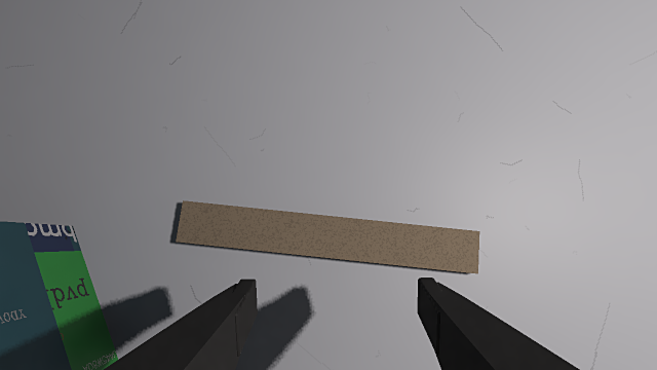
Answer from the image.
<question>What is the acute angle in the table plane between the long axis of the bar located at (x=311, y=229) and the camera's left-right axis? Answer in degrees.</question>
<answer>6</answer>
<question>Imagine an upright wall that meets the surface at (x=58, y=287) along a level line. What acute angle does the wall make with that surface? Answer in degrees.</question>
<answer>0</answer>
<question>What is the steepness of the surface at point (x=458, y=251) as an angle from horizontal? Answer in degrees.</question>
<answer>0</answer>
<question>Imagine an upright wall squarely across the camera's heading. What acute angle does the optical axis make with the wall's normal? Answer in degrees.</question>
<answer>81</answer>
